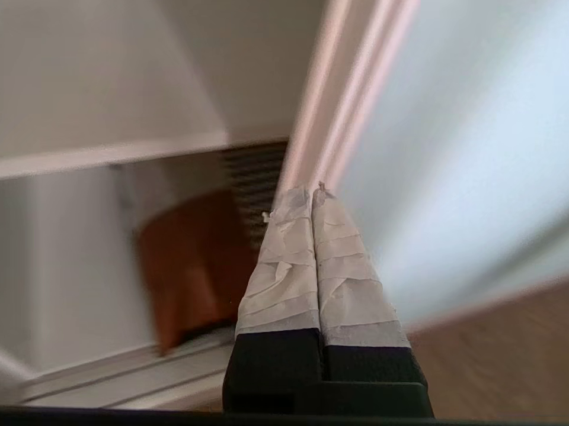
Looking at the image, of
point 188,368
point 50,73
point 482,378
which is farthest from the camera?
point 482,378

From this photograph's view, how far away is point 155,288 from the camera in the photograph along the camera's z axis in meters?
0.619

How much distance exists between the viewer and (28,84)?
0.286 meters

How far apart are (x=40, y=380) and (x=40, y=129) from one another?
1.579 feet

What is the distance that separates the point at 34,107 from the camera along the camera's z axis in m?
0.273

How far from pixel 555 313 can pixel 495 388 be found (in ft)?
0.877

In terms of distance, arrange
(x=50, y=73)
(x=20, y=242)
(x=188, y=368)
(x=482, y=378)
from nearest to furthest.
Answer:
1. (x=50, y=73)
2. (x=20, y=242)
3. (x=188, y=368)
4. (x=482, y=378)

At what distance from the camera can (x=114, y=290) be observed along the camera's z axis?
2.210ft

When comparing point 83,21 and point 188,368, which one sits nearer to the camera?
point 83,21

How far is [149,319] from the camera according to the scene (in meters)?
0.655

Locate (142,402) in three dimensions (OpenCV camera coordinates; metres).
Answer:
(-0.217, 0.290, 0.577)

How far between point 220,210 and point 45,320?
33.5 cm

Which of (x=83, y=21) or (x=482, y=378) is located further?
(x=482, y=378)

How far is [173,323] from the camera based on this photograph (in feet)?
1.925

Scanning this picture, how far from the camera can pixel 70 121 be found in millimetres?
271

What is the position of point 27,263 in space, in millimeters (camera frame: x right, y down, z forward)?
(-371, 73, 541)

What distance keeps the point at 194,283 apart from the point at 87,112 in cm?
35.3

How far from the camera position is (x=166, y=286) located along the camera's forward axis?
598 millimetres

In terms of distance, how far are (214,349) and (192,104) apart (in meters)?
0.466

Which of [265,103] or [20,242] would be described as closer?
[265,103]

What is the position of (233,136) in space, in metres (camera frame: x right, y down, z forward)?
(-0.040, -0.059, 0.297)

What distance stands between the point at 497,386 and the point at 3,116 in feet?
2.955

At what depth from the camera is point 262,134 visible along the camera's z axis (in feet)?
0.992
